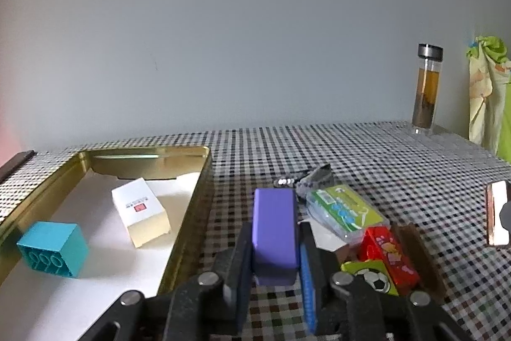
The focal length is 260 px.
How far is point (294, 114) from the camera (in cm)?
55.0
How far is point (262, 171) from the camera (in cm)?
35.1
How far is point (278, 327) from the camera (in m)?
0.143
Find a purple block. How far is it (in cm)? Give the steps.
Pixel: (274, 222)
Edges: (273, 188), (276, 285)
Size in the image = √((276 − 273)² + (285 − 188)²) = 97 px
Real size ≈ 4.3 cm
Distance = focal length × real size ÷ size in the image = 260 × 4.3 ÷ 97 = 11.5 cm
